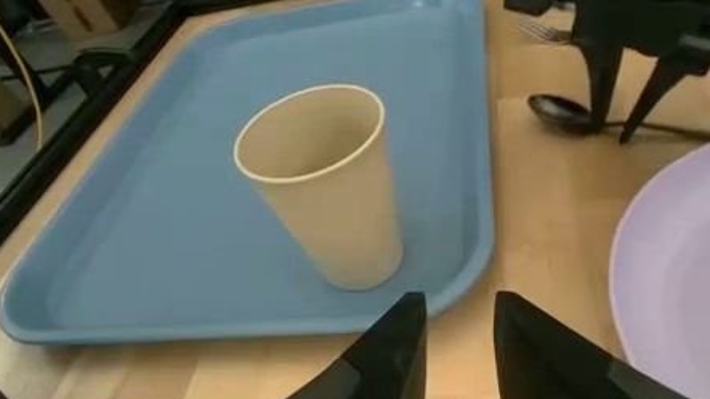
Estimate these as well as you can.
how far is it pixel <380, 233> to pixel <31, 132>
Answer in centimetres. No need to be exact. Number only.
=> 362
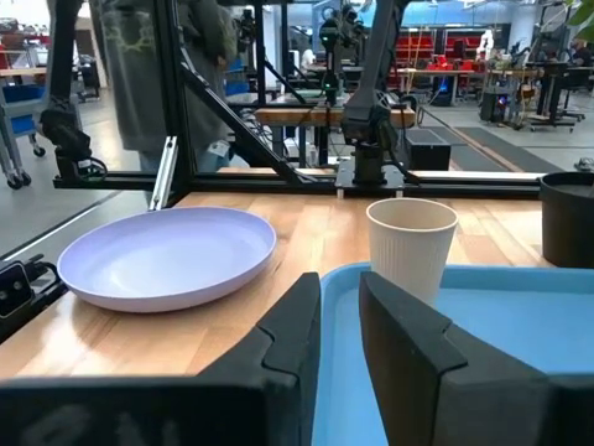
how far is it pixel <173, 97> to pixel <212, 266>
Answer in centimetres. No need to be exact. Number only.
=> 37
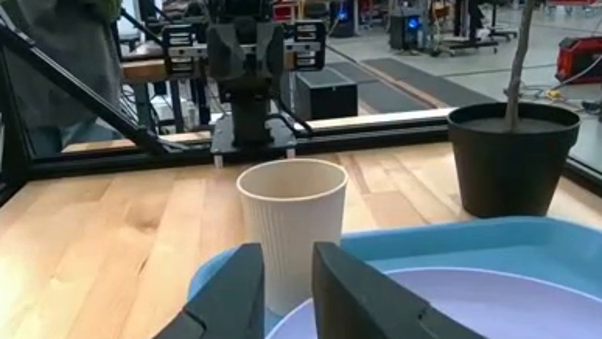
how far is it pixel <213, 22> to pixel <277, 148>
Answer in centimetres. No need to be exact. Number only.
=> 23
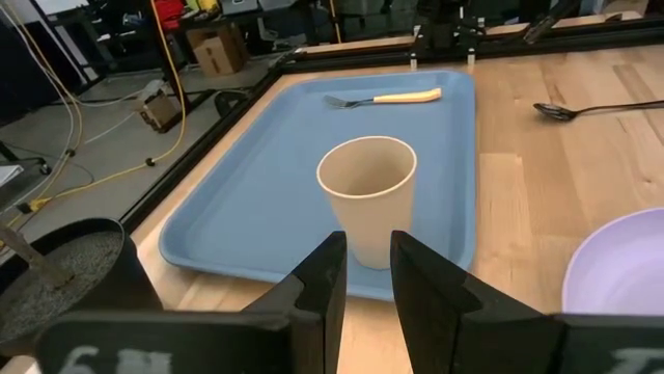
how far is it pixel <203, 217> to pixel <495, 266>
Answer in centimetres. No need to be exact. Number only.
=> 36
